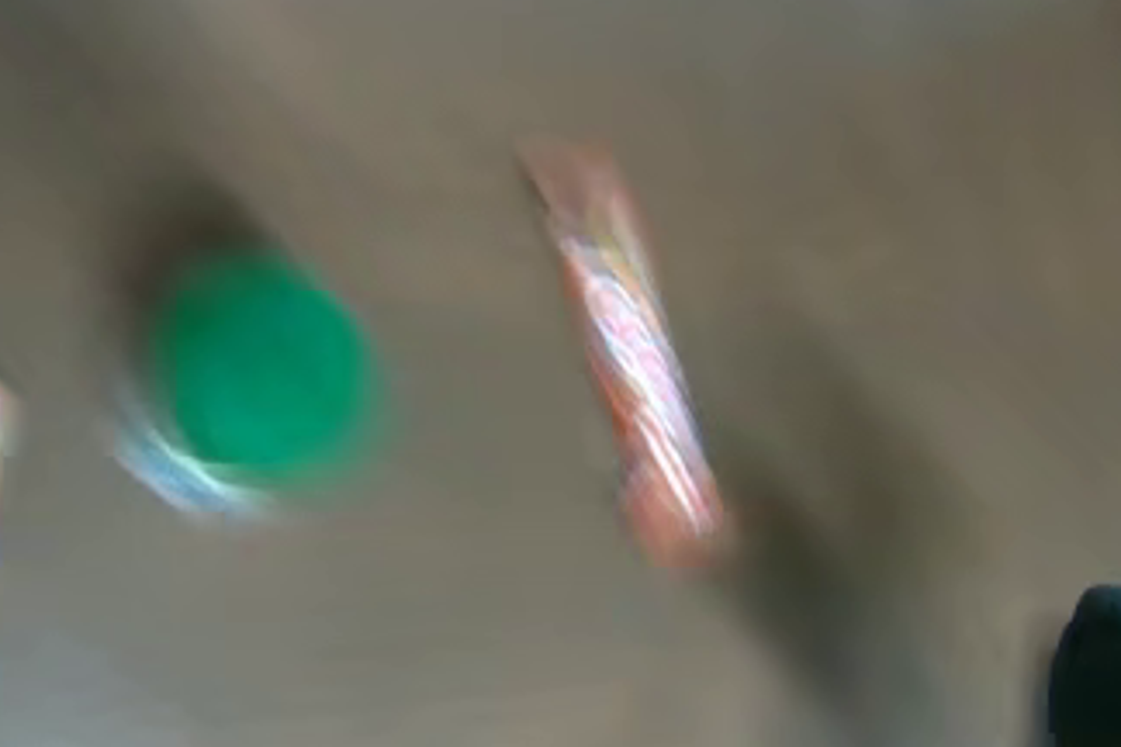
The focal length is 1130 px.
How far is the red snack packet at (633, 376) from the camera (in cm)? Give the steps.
Physical size ≈ 20.7 cm
Edges: (564, 144), (689, 565)
Apparent size = √((689 − 564)² + (565 − 144)²) = 439 px
Distance from the camera = focal length × physical size ÷ apparent size = 1130 × 20.7 ÷ 439 = 53.3 cm
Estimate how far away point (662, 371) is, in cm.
53.8
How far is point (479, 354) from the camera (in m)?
0.490
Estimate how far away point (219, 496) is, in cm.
41.3
